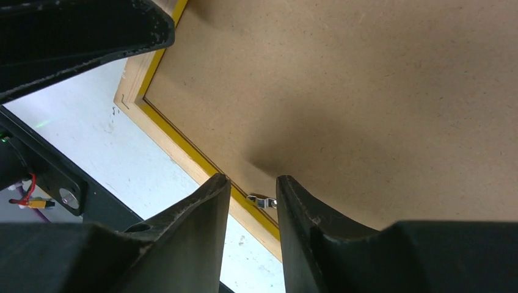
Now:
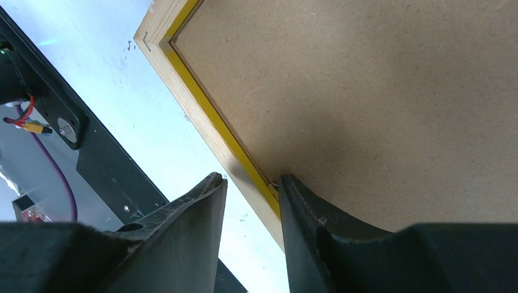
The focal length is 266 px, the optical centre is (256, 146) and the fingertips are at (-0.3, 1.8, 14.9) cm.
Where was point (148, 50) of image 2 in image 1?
[127, 108]
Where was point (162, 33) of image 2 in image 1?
[135, 92]
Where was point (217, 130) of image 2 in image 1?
[194, 160]
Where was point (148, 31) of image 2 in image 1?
[124, 93]
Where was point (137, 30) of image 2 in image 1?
[115, 95]
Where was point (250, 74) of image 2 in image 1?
[208, 106]
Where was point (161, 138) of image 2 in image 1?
[154, 184]
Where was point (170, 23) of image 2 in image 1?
[140, 83]
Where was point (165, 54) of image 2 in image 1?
[141, 108]
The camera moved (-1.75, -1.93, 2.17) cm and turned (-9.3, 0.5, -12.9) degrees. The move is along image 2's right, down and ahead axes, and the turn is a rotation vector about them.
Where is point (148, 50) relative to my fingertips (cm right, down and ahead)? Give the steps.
Match in image 1: (127, 108)
Lens distortion: small
Corrected for the turn = (127, 108) rotated by (9.3, -0.5, 12.9) degrees = (135, 32)
Shift in y = 32 − 50 = -18 px
Pixels from centre = 32 − 146 = -114 px
Depth = (focal length × move down − pixels from centre × move ahead) / shift = (266 × (-1.93) − (-114) × 2.17) / (-18) = (-513.38 − (-247.38)) / (-18) = -266 / (-18) = 14.8 cm
Right of the camera = (x − centre x) × depth / focal length = (148 − 256) × 14.8 / 266 = -6.0 cm
Down from the camera = (y − centre y) × depth / focal length = (50 − 146) × 14.8 / 266 = -5.3 cm
Offset = (right, down, depth) − fingertips = (-6.0, -5.3, 14.8) − (-0.3, 1.8, 14.9) = (-5.7, -7.1, -0.1) cm
Between the fingers? no
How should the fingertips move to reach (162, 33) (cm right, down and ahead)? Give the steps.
Match in image 1: (135, 92)
Lens distortion: small
Corrected for the turn = (135, 92) rotated by (9.3, -0.5, 12.9) degrees = (146, 17)
Shift in x = 146 − 162 = -16 px
Pixels from centre = 146 − 256 = -110 px
Depth = (focal length × move right − pixels from centre × move ahead) / shift = (266 × (-1.75) − (-110) × 2.17) / (-16) = (-465.5 − (-238.7)) / (-16) = -226.8 / (-16) = 14.2 cm
Right of the camera = (x − centre x) × depth / focal length = (162 − 256) × 14.2 / 266 = -5.0 cm
Down from the camera = (y − centre y) × depth / focal length = (33 − 146) × 14.2 / 266 = -6.0 cm
Offset = (right, down, depth) − fingertips = (-5.0, -6.0, 14.2) − (-0.3, 1.8, 14.9) = (-4.7, -7.8, -0.7) cm
Between the fingers? no
